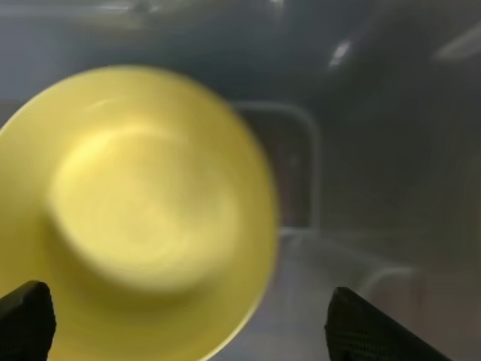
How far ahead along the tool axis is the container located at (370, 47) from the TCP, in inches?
6.6 in

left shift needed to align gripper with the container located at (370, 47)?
No

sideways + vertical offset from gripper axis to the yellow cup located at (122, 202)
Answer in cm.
Left 3.2 cm, then down 2.9 cm

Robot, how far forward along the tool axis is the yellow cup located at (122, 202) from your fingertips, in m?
0.108 m

